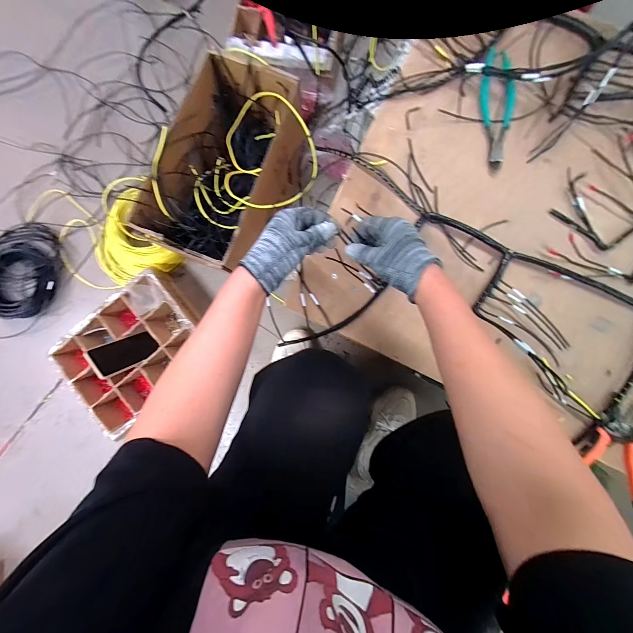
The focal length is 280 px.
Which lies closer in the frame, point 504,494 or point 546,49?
point 504,494

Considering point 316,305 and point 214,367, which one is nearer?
point 214,367

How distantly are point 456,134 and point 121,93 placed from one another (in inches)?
36.55

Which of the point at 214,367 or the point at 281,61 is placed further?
the point at 281,61

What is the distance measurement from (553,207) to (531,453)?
41.2 centimetres

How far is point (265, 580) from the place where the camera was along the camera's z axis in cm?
18.1

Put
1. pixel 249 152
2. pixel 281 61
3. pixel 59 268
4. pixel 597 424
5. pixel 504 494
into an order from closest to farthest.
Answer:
pixel 504 494
pixel 597 424
pixel 249 152
pixel 281 61
pixel 59 268

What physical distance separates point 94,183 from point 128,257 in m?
0.238

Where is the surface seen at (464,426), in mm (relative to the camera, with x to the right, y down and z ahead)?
(150, 111, 282)

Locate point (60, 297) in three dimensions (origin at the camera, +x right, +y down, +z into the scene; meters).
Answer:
(-0.703, -0.052, 0.764)

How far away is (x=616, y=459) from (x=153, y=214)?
93.4 cm

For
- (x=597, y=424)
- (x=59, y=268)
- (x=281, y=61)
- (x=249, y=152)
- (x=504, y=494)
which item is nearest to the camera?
(x=504, y=494)

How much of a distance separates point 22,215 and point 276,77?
0.842 meters

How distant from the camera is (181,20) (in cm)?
80.4

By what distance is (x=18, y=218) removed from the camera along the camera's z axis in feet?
2.671

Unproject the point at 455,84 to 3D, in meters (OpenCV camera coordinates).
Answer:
(0.230, -0.382, 0.458)

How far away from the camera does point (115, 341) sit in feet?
2.125

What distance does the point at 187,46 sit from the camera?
799 millimetres

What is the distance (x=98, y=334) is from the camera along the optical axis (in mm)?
731

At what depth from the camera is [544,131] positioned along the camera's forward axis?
453mm

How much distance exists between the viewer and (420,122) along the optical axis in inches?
18.36

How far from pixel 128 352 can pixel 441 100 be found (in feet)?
2.706

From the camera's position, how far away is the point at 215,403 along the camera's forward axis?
0.303m
